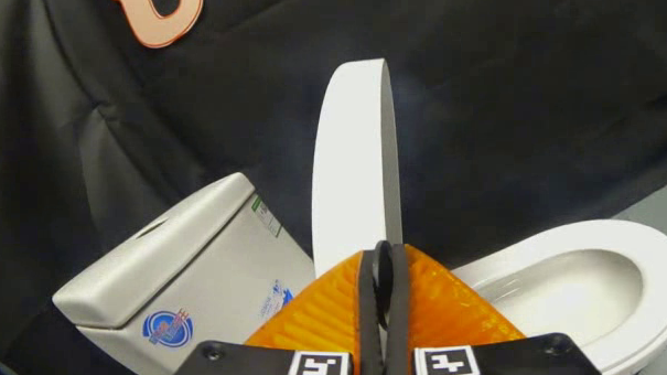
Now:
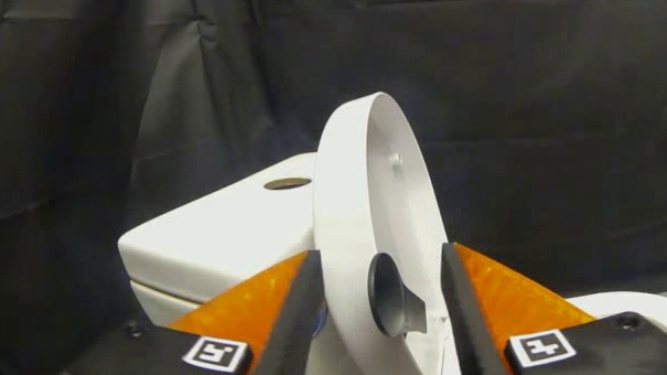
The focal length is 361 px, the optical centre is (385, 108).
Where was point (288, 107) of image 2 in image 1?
[212, 149]
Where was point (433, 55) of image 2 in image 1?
[300, 52]
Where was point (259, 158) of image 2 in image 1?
hidden
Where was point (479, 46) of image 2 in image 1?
[336, 28]
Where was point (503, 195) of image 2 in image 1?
[433, 155]
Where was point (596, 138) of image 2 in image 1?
[498, 68]
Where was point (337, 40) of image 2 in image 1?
[214, 72]
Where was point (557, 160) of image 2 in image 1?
[468, 103]
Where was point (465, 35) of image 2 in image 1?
[320, 23]
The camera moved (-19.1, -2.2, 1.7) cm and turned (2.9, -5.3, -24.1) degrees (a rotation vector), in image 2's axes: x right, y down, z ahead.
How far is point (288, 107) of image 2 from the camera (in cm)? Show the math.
Match in image 1: (212, 149)
Lens distortion: too large to triangulate
Depth ~ 108.2 cm
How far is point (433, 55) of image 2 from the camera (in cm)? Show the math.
Match in image 1: (300, 52)
Lens distortion: too large to triangulate
Depth ~ 94.5 cm
